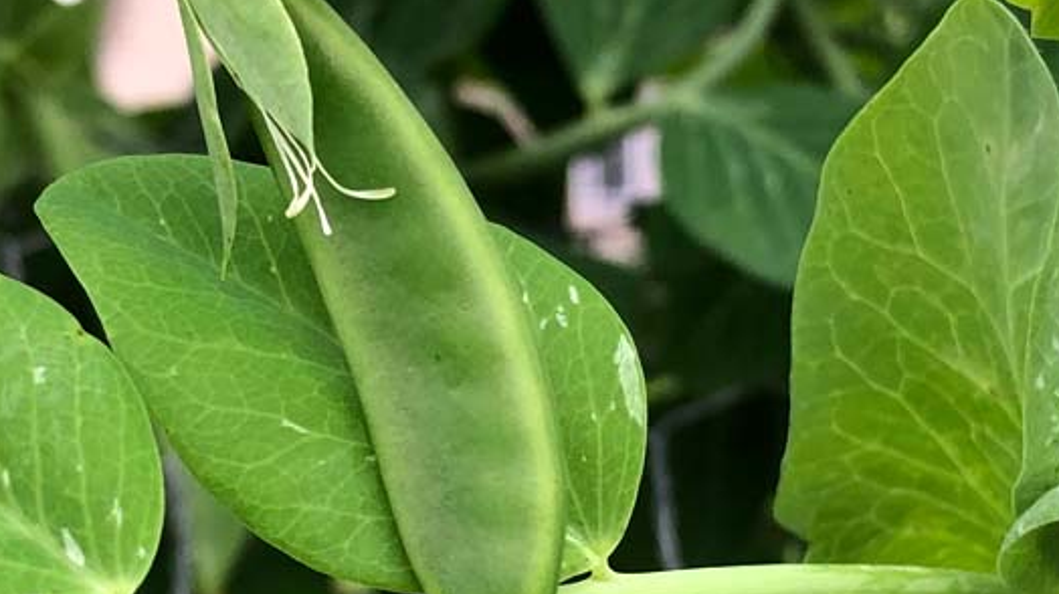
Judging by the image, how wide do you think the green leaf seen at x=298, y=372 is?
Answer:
Around 3.1 cm.
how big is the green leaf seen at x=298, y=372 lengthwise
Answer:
Around 5.2 cm.
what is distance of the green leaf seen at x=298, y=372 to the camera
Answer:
Around 20.9 cm.
